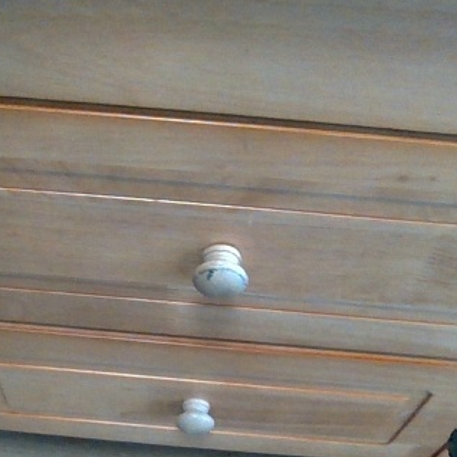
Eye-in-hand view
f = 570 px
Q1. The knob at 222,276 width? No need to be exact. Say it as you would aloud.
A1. Two centimetres

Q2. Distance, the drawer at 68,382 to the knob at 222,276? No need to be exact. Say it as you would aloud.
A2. Sixteen centimetres

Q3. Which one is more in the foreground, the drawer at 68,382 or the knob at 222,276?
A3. The knob

